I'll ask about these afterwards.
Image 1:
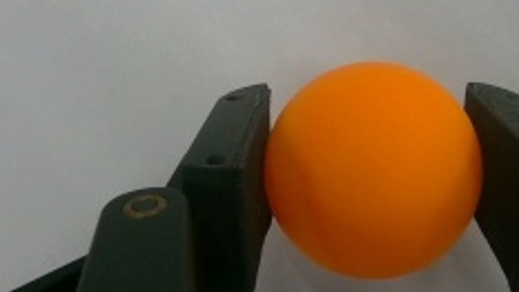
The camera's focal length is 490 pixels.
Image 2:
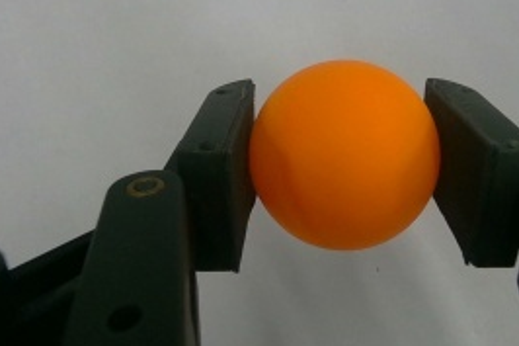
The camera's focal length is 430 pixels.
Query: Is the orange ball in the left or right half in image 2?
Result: right
